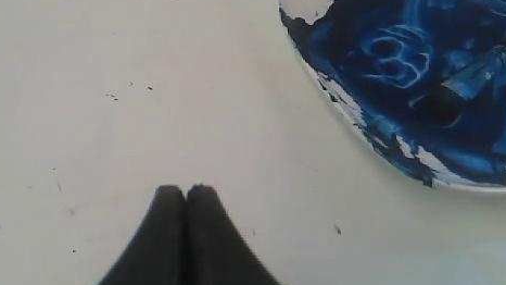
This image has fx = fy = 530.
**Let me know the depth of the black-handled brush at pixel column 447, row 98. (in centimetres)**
approximately 31.8 cm

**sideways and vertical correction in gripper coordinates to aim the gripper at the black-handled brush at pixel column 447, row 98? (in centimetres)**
right 15.8 cm, down 4.8 cm

